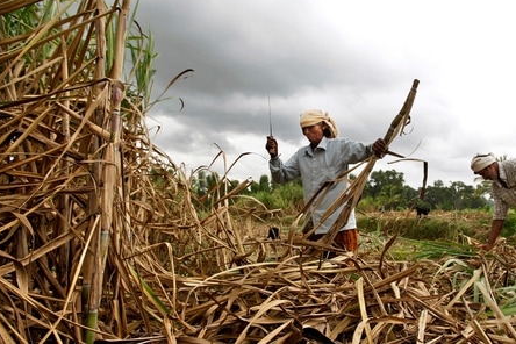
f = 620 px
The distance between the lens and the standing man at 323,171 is 4.20 m.
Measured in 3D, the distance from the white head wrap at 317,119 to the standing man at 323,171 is 0.35 m.
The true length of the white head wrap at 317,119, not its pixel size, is 0.27 m.
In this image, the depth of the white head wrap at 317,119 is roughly 4.18 m.
